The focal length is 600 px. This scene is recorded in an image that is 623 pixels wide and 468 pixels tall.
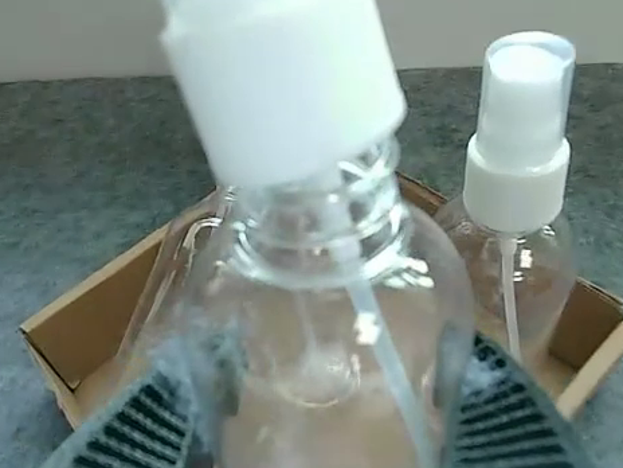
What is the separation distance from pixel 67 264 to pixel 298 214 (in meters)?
0.246

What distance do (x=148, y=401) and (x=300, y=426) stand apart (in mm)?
26

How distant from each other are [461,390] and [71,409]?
0.149 meters

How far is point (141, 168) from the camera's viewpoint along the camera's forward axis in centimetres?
33.1

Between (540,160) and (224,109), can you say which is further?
(540,160)

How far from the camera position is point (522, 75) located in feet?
0.426

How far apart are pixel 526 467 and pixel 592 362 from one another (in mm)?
126

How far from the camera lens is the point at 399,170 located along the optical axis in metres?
0.316

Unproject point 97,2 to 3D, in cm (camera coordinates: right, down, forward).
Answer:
(-12.8, -13.9, 36.1)

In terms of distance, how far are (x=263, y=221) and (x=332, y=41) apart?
0.024 meters

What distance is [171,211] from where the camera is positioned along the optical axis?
1.005 feet

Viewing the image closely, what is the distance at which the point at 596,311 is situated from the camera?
0.207 m

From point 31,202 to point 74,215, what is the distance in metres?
0.030

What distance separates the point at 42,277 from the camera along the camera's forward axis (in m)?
0.286

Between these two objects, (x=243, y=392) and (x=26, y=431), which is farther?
(x=26, y=431)

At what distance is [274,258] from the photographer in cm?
7.8

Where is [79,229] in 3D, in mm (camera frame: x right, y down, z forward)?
(-119, -2, 305)

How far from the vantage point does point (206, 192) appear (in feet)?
1.030

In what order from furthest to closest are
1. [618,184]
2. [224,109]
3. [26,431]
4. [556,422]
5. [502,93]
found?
1. [618,184]
2. [26,431]
3. [502,93]
4. [556,422]
5. [224,109]

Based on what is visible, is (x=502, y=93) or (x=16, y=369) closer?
(x=502, y=93)

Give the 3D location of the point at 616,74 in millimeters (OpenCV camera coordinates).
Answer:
(169, -88, 351)

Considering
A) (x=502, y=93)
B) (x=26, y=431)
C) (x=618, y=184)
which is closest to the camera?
(x=502, y=93)

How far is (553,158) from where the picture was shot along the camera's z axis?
0.463ft
